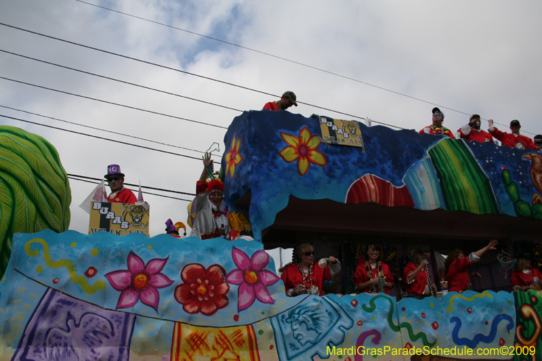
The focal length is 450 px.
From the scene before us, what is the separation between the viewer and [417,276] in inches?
259

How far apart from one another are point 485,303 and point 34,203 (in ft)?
19.5

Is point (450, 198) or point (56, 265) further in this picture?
point (450, 198)

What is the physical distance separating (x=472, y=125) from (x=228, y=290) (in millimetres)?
6141

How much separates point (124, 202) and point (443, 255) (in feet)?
21.2

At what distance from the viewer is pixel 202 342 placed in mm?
4707

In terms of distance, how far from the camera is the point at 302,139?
638cm

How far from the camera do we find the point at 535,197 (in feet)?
25.8

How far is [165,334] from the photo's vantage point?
4.61 m

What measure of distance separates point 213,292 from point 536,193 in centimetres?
621

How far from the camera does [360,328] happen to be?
17.7 ft

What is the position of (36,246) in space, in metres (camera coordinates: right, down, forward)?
(-2.36, 0.67, 4.49)

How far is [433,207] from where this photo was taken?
6.96m

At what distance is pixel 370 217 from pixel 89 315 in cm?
503

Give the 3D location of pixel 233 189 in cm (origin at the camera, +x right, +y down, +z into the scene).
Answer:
(-56, 14, 663)

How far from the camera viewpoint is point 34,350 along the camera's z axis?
417cm

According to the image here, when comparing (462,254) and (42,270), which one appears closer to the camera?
(42,270)

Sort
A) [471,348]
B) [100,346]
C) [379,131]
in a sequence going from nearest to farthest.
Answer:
[100,346] → [471,348] → [379,131]

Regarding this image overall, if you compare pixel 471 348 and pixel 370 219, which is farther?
pixel 370 219

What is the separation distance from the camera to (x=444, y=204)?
7035mm

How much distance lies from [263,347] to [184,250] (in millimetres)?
1386

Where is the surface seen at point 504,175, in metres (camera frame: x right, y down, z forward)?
(4.03, -0.08, 7.68)

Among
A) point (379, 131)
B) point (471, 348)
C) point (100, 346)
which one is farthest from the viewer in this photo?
point (379, 131)
